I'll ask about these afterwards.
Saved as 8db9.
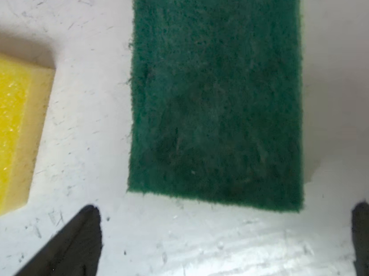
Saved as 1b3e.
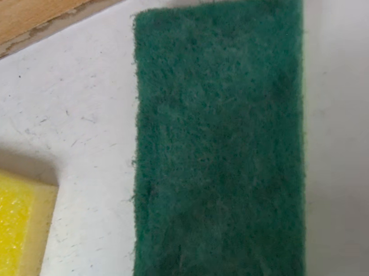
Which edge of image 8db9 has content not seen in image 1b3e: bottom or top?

Bottom

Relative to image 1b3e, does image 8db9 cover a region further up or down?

Down

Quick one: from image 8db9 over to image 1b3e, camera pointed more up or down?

Up

